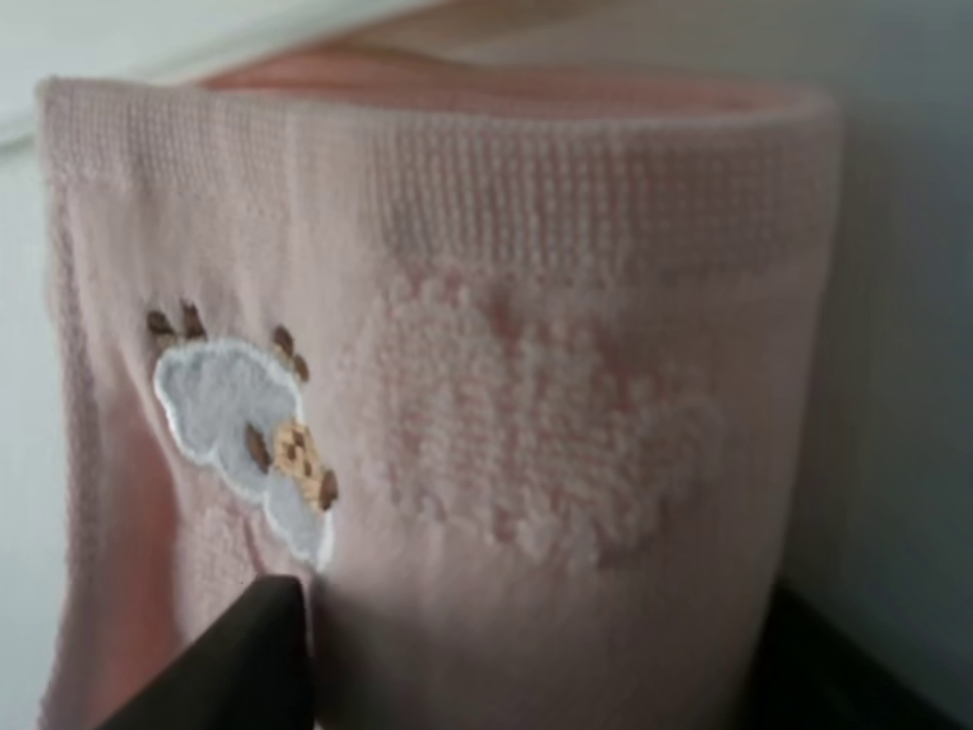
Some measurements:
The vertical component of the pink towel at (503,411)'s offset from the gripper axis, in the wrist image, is 0.035m up.
